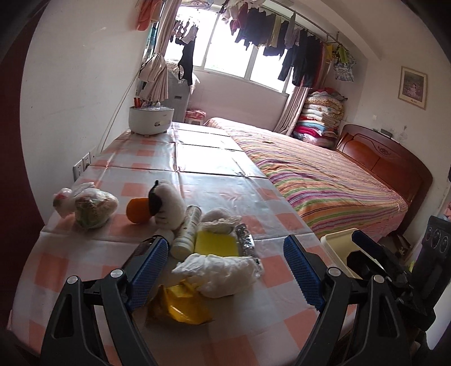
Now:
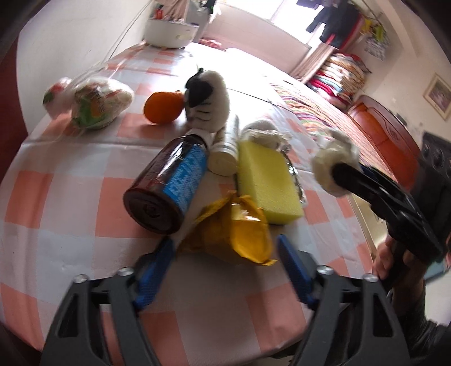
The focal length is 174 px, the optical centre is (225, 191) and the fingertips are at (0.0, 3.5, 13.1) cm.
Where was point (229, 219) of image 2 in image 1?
[166, 300]
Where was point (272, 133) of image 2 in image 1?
[217, 223]
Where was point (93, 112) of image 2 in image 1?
[90, 217]
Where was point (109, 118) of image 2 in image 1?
[102, 221]
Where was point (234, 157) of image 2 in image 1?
[188, 248]
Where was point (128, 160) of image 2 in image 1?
[117, 253]
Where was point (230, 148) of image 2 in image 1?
[185, 242]
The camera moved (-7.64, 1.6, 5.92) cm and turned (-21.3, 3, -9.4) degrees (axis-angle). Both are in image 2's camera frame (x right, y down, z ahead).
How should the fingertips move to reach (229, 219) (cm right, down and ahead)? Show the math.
Match in image 1: (166, 300)
Lens distortion: too large to triangulate
Depth by eye ≈ 10.1 cm
Right of the camera = (x - centre x) * depth / focal length = (229 - 225) * 10.1 / 174 = 0.2 cm
Down from the camera = (y - centre y) * depth / focal length = (219 - 191) * 10.1 / 174 = 1.6 cm
From the fingertips = (right, down, depth) - fingertips = (0.2, 1.6, 10.1) - (0.0, 3.5, 13.1) = (0.2, -1.9, -3.0) cm
Between the fingers? no
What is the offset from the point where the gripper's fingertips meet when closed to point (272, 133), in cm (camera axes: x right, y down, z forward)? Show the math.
Match in image 1: (217, 223)
Lens distortion: small
Corrected for the turn = (217, 223) rotated by (21.3, -3, 9.4) degrees = (208, 155)
Shift in x = 208 - 272 = -64 px
Pixels from centre = 208 - 225 = -17 px
Depth = (focal length * move right - pixels from centre * move ahead) / shift = (174 * (-7.64) - (-17) * 5.92) / (-64) = (-1329.36 - (-100.64)) / (-64) = -1228.72 / (-64) = 19.2 cm
Right of the camera ≈ 5.5 cm
Down from the camera ≈ -6.8 cm
From the fingertips = (right, down, depth) - fingertips = (5.5, -6.8, 19.2) - (0.0, 3.5, 13.1) = (5.5, -10.3, 6.1) cm
Between the fingers? no
